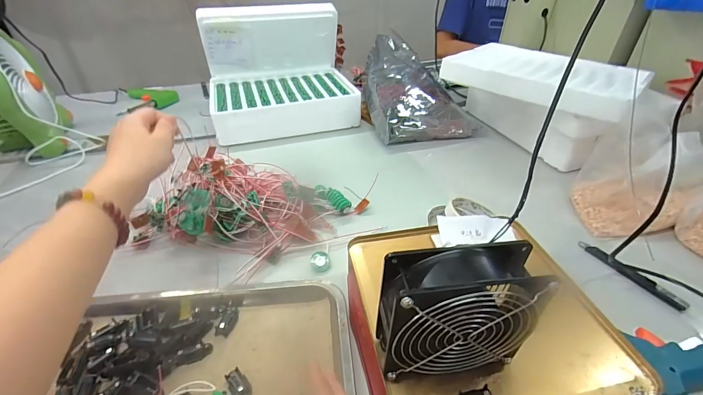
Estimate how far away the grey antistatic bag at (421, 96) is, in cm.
85.6
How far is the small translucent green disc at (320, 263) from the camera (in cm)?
46.6
